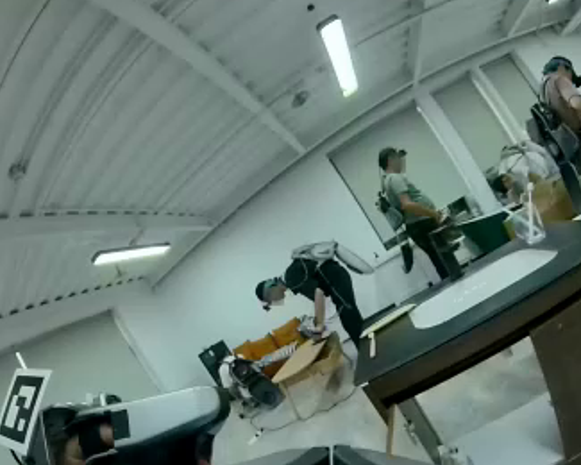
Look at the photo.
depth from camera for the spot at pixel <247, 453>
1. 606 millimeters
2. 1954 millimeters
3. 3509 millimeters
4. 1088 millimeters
2
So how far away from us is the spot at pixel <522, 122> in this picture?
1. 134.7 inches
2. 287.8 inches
1
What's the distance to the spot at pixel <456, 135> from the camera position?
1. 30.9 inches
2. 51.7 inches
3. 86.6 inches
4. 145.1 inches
4
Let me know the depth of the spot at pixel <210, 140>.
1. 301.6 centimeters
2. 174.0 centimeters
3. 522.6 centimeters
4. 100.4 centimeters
1
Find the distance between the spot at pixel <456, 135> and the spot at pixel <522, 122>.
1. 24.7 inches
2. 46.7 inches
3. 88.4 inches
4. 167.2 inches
2
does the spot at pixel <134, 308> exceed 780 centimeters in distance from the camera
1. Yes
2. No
2
